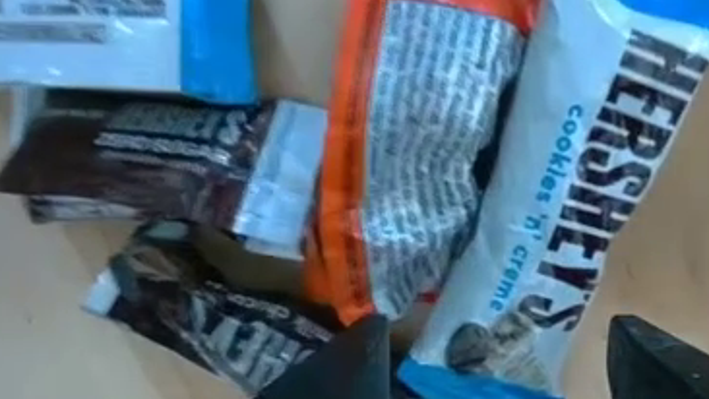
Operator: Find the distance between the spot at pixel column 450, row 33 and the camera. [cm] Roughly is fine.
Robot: 10
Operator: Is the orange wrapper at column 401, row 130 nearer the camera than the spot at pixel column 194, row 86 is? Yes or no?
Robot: Yes
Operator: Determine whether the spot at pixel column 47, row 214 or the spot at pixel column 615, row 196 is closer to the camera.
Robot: spot at pixel column 615, row 196
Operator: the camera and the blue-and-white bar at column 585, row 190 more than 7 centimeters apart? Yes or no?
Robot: Yes
